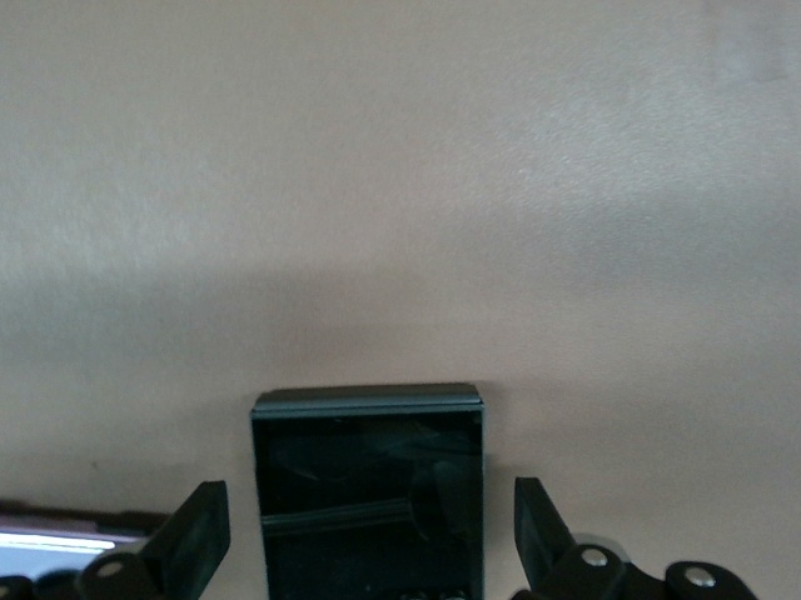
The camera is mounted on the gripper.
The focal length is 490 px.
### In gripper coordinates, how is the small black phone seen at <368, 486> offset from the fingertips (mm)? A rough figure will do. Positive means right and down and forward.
[-1, -7, -13]

